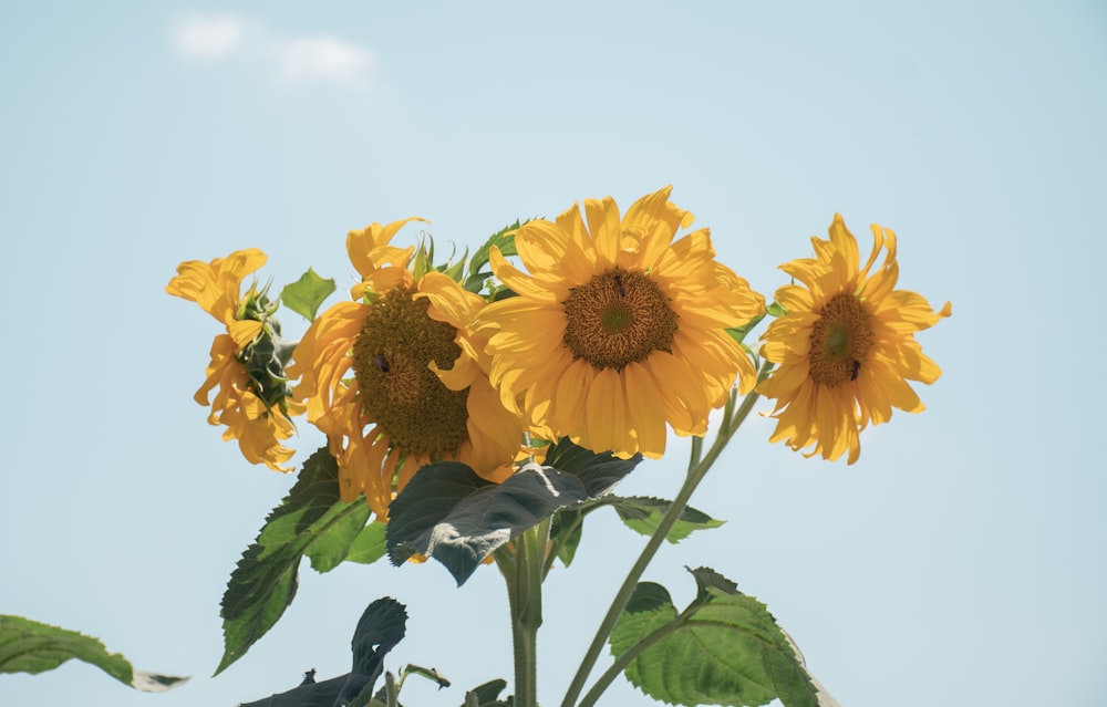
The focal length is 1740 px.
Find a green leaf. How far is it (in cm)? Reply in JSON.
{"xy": [488, 507], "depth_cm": 83.6}
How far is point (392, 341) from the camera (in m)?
0.921
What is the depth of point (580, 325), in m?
0.927
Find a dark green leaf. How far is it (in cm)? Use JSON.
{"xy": [285, 551], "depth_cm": 98.6}
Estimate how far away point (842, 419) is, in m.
0.989
